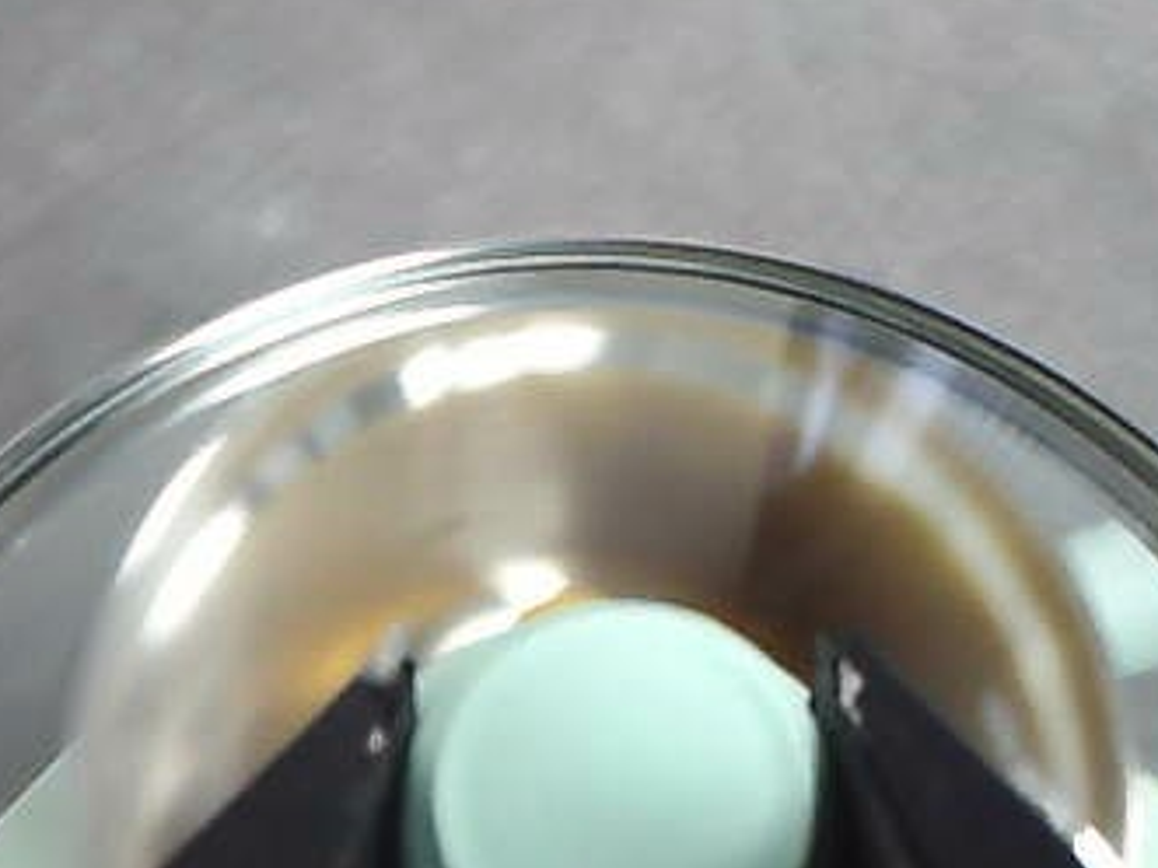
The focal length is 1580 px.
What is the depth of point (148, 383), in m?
0.17
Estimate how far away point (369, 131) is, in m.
0.48
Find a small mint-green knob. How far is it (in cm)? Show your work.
Location: (610, 785)
Edges: (404, 840), (813, 840)
Apparent size = 813 - 404 = 409 px
Actual size ≈ 2.7 cm
Depth = focal length · actual size / apparent size = 1580 · 2.7 / 409 = 10.4 cm
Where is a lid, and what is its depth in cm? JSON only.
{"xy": [439, 453], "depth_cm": 17.3}
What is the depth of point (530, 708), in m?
0.11
